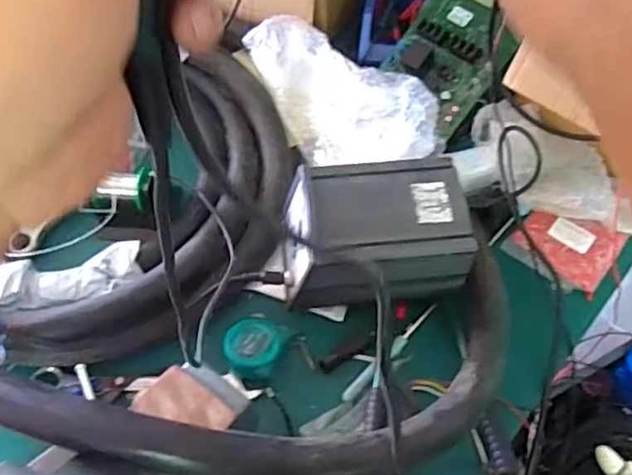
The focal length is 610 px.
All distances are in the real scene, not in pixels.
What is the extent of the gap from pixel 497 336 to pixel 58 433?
409mm

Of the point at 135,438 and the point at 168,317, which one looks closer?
the point at 135,438

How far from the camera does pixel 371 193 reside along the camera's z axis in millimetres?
627

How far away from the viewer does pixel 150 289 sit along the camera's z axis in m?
0.644

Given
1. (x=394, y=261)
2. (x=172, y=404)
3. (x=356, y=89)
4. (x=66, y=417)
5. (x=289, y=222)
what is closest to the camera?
(x=66, y=417)

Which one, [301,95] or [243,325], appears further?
[301,95]

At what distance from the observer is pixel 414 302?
691 mm

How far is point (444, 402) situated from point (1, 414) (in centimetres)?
36.4

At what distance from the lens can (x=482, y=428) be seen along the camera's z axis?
1.955 feet

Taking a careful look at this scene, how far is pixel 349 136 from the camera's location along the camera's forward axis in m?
0.783

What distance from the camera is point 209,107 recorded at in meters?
0.850

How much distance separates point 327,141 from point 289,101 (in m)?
0.083

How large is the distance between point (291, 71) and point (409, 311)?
36.8 centimetres

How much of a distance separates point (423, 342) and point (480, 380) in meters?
0.103

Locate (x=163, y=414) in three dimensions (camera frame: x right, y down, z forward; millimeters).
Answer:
(-125, 145, 498)

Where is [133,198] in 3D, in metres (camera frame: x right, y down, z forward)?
(-0.215, -0.046, 0.728)

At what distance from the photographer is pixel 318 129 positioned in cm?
81.3

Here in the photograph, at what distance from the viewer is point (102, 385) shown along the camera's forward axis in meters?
0.637

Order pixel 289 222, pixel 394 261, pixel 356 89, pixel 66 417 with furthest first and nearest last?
pixel 356 89 → pixel 289 222 → pixel 394 261 → pixel 66 417

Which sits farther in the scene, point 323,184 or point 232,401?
point 323,184

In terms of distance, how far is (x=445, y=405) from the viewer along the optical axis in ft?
1.760

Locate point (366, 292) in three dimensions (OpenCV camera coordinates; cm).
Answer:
(5.5, 6.0, 65.2)

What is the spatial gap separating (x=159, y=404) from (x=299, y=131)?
1.444 feet
